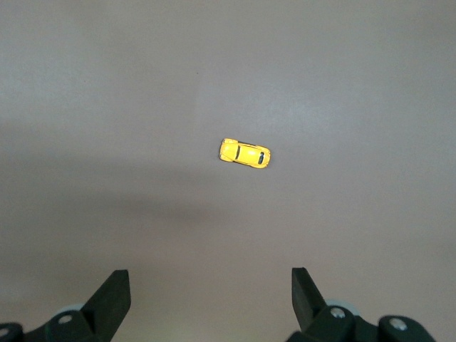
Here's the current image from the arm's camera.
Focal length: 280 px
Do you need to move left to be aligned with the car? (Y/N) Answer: N
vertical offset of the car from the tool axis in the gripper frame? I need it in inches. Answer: Up 1.7 inches
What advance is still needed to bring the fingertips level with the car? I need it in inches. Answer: 16.7 inches
